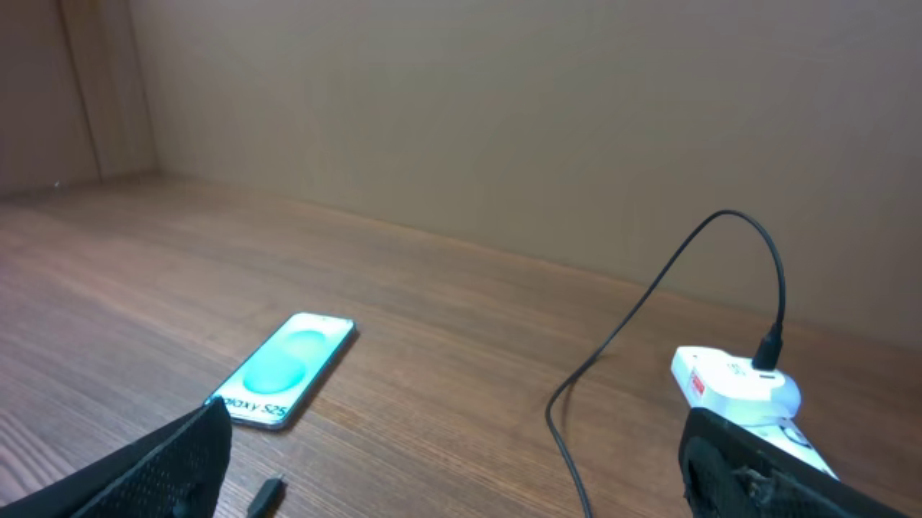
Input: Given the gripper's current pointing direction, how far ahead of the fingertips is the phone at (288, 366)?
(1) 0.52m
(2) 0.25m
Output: (2) 0.25m
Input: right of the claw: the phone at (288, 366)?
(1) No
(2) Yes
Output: (1) No
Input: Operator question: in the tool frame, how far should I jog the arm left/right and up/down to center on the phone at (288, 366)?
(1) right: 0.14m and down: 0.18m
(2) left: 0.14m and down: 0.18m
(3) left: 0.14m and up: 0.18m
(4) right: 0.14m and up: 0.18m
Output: (2) left: 0.14m and down: 0.18m
